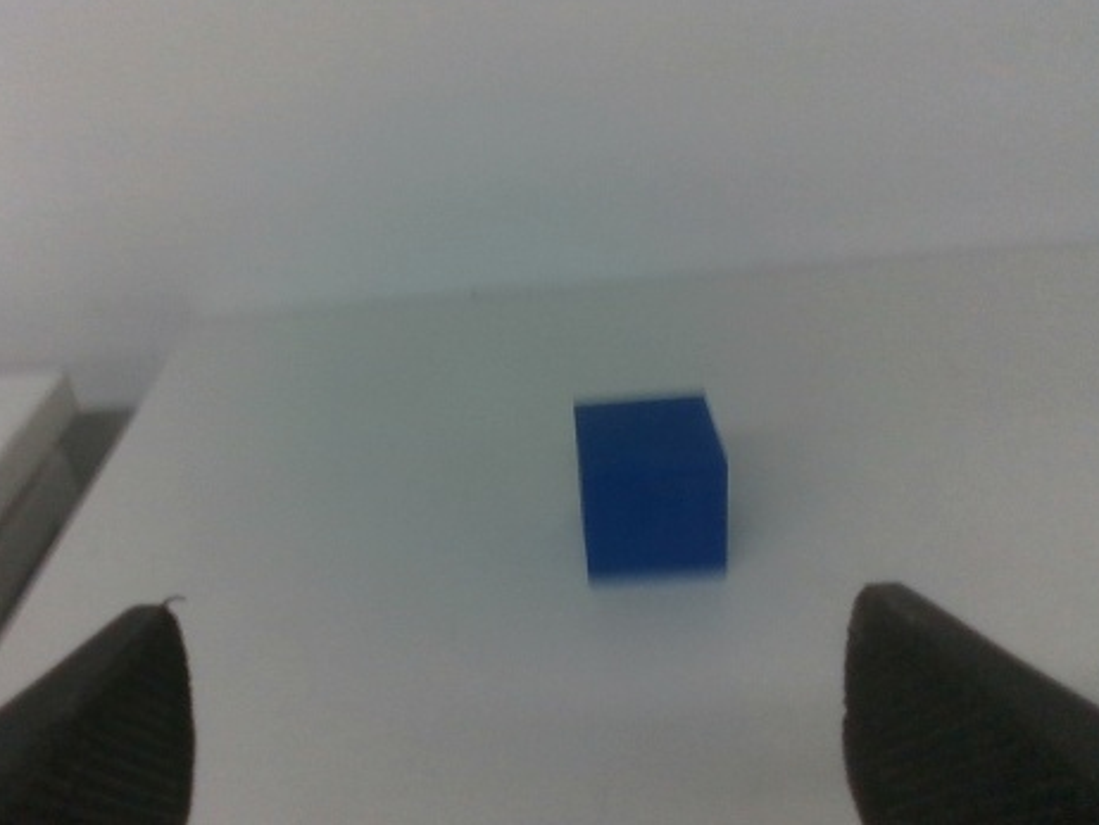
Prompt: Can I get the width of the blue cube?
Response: about 5.0 cm

